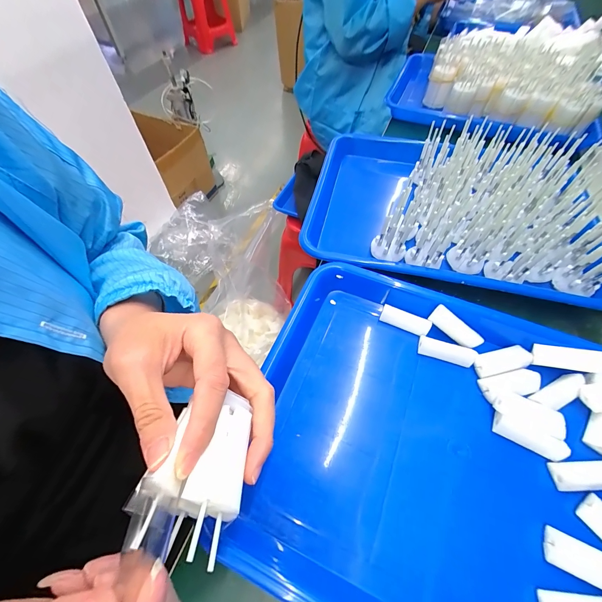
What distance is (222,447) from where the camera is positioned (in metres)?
0.151

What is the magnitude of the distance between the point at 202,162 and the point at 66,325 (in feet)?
4.647

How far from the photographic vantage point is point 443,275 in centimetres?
29.3

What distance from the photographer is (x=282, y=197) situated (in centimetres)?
76.1

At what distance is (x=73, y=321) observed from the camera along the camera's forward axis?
0.587 feet

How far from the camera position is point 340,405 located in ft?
0.801

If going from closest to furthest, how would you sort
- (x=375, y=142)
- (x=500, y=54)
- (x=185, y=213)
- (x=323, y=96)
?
(x=375, y=142)
(x=500, y=54)
(x=323, y=96)
(x=185, y=213)

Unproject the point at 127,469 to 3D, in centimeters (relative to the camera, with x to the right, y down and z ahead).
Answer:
(-14.8, 14.3, 24.5)

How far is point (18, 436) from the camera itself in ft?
0.484

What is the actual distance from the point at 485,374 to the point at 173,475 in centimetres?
24.9

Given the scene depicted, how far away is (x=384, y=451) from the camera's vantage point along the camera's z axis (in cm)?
22.5

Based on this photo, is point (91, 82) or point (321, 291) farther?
point (91, 82)

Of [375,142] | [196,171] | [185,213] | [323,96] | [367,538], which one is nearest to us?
[367,538]

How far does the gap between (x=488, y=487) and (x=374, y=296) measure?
17.7cm

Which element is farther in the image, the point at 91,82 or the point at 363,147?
the point at 91,82

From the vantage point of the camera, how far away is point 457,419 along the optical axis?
23.6 cm

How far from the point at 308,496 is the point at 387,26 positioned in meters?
0.896

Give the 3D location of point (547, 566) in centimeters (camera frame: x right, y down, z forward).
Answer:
(15.9, 17.2, 18.7)

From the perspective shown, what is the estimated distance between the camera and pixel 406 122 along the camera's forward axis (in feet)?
1.669

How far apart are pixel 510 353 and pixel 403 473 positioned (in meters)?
0.142

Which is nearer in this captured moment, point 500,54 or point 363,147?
point 363,147

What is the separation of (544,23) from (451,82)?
42.7cm

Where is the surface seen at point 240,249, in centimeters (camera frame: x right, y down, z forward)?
(-26.4, -22.2, 125.0)
